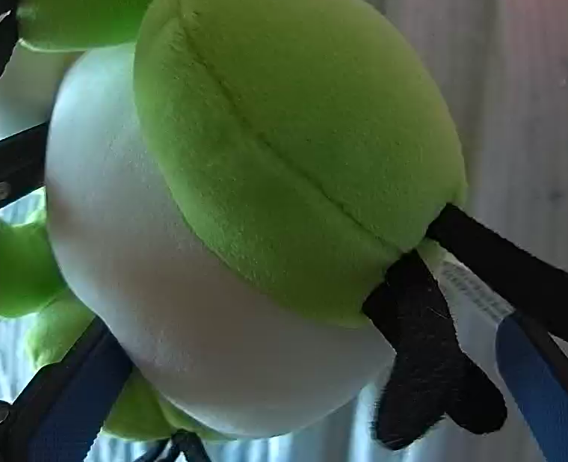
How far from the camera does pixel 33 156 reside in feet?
0.36

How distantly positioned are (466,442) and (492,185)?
8.1 centimetres

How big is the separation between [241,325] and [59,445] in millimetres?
44

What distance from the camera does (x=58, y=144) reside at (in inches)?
3.82

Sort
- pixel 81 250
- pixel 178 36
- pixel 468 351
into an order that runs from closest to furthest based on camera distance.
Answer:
pixel 178 36, pixel 81 250, pixel 468 351

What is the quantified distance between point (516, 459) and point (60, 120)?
6.27 inches

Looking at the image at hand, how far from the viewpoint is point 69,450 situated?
76 millimetres

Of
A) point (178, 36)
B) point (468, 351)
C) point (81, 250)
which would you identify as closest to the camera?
point (178, 36)

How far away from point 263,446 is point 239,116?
117 millimetres

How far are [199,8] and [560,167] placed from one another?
0.12 meters

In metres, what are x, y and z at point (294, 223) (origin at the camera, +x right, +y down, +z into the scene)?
(0.002, -0.001, 0.077)

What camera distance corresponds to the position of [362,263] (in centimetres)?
8.0

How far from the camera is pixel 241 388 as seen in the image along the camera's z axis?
0.292 ft

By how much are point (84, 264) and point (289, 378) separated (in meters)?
0.05

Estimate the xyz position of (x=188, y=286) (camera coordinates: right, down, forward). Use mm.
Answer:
(-18, 11, 85)

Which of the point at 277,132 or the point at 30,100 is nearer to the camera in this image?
the point at 277,132

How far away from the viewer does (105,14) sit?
8.7 centimetres

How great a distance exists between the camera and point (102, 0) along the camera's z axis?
0.277 ft

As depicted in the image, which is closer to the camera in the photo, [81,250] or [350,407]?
[81,250]

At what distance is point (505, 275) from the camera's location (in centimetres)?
7.9

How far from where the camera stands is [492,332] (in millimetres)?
127

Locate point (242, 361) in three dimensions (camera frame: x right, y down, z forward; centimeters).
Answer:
(-0.8, 2.5, 8.7)

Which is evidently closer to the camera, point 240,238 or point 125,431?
point 240,238
